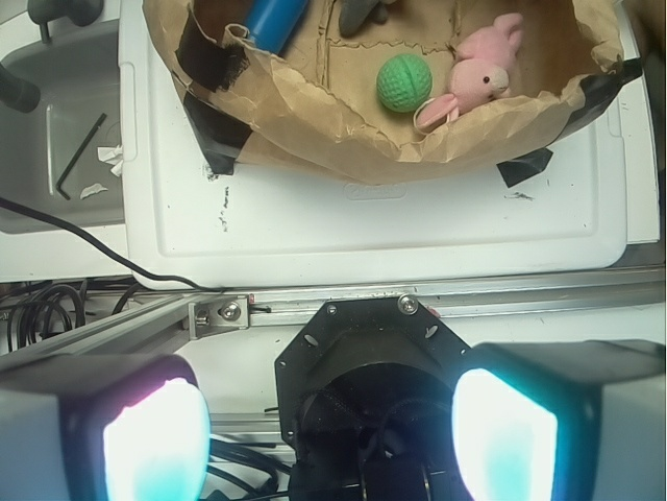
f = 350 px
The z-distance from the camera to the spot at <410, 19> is 10 inches.
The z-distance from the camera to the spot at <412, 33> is 10 inches.
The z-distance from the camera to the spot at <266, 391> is 12 inches.
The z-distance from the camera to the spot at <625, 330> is 11 inches.
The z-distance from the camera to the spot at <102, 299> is 12 inches.
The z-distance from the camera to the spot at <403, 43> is 11 inches.
